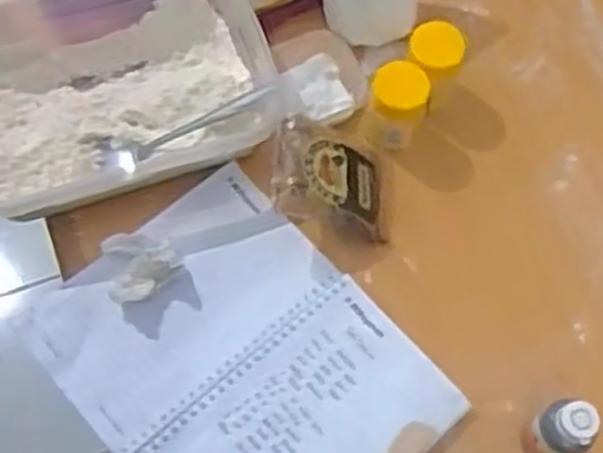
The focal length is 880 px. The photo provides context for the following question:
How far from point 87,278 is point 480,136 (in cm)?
33.0

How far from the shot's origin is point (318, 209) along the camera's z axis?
66.6 centimetres

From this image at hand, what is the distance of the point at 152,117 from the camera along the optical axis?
2.318 feet

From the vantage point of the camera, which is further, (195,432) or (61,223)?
(61,223)

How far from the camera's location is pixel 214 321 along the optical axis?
2.124ft

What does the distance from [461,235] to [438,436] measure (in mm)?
159

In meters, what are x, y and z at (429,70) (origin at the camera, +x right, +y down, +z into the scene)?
(0.100, -0.121, 0.688)

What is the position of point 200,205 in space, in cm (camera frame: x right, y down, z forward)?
(-7.8, -1.6, 68.9)

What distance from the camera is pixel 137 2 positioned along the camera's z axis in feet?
2.384

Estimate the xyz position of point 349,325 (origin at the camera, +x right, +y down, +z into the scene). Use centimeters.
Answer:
(3.5, 7.2, 64.8)

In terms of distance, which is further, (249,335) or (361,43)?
(361,43)

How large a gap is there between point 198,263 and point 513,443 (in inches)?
10.43

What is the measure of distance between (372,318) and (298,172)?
4.75 inches

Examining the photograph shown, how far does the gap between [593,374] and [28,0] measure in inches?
20.30

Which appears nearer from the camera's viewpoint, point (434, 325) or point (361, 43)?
point (434, 325)

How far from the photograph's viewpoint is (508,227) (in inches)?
27.08

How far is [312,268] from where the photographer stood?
66.6 centimetres

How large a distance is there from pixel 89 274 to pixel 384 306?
8.68 inches

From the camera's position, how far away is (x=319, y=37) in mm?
728

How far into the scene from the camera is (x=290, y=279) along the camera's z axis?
0.662 m

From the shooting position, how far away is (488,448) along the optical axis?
62.4 centimetres
